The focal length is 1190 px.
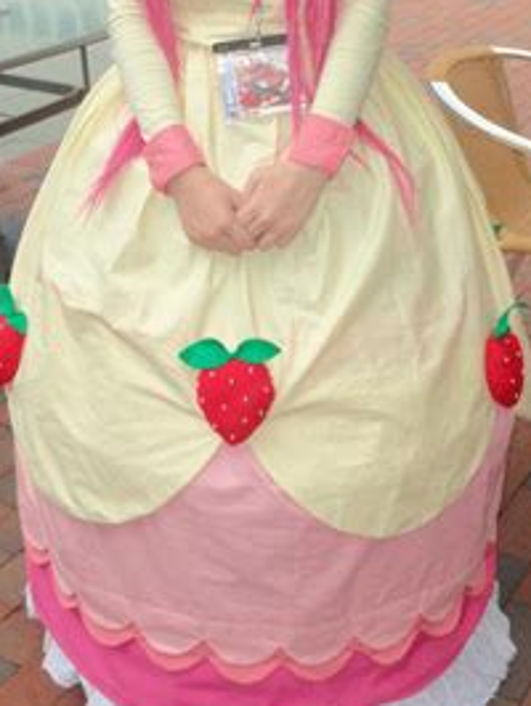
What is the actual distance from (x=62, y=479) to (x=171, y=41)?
76 centimetres

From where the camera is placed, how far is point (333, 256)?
190 centimetres

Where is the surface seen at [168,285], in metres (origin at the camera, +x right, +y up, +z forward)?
(-0.15, 0.11, 1.90)

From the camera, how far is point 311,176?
1.84 metres

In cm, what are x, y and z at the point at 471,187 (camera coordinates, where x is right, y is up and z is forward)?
(37, 30, 214)

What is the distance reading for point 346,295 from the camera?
73.6 inches

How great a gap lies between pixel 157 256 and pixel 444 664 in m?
0.90

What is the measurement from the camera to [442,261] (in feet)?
6.54

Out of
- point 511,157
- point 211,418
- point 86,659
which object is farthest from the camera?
point 511,157

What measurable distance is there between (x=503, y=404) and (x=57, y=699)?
1000 millimetres

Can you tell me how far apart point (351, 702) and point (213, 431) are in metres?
0.57

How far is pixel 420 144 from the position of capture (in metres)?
2.05

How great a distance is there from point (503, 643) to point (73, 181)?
46.7 inches

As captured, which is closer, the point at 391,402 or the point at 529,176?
the point at 391,402

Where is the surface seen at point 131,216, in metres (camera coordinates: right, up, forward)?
(-0.22, 0.23, 1.95)

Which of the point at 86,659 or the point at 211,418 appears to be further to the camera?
the point at 86,659

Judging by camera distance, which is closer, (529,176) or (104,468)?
(104,468)

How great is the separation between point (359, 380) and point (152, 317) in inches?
13.4

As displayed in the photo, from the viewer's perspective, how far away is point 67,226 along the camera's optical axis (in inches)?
80.1

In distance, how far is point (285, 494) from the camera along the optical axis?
1.88 m

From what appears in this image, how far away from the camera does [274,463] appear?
1.87 m

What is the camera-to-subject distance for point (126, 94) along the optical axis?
1.98m

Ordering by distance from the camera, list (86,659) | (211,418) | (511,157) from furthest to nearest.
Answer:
1. (511,157)
2. (86,659)
3. (211,418)
